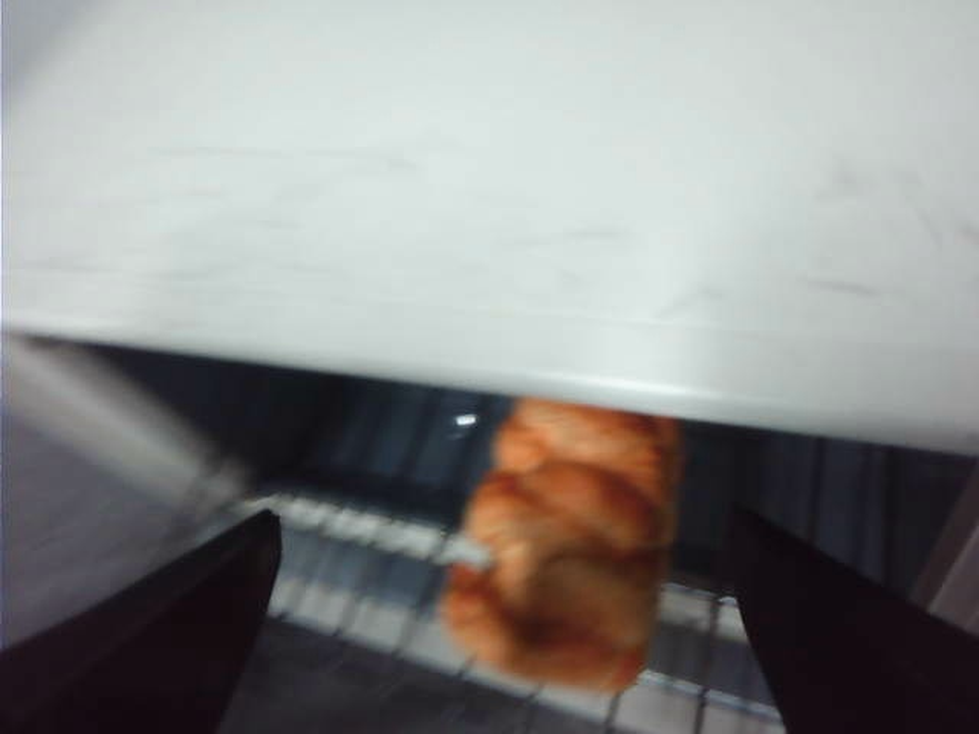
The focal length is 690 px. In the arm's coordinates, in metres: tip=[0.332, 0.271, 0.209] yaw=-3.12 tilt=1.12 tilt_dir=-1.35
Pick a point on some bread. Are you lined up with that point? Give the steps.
Bread: pixel (568, 537)
Spot straight below the gripper: (598, 644)
Error right in the image ≈ -0.003 m
Error up in the image ≈ 0.023 m
Image right, in the arm's axes = (cos(yaw), sin(yaw)) = (cos(-3.12), sin(-3.12)) = (-1.000, -0.022)
Image up, in the arm's axes = (-sin(yaw), cos(yaw)) = (0.022, -1.000)
Move = error right · image right + error up · image up = -0.003 · (-1.000, -0.022) + 0.023 · (0.022, -1.000) = (0.004, -0.023) m
Target = tip + move = (0.332, 0.271) + (0.004, -0.023) = (0.336, 0.248) m
Distance to move = √(0.004² + (-0.023)²) = 0.023 m
Lined up (within 0.02 m)? 0.023 ≥ 0.02, so no
